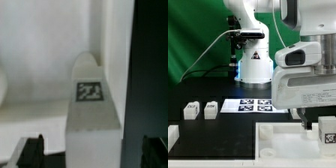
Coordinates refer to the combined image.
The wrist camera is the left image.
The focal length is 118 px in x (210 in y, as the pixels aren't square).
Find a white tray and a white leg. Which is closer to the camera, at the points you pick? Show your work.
White tray: at (30, 67), depth ≈ 14.8 cm
White leg: at (94, 112), depth ≈ 7.7 cm
Comparison: 7.7 < 14.8
Closer to the camera: white leg
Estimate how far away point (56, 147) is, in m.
0.144
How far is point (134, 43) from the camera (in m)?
0.158
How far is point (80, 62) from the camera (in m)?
0.133
